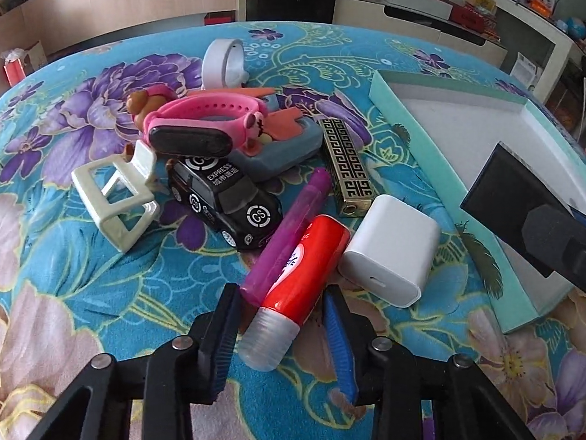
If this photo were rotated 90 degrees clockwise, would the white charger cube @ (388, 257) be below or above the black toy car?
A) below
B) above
A

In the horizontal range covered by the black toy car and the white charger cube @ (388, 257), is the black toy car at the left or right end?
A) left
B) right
A

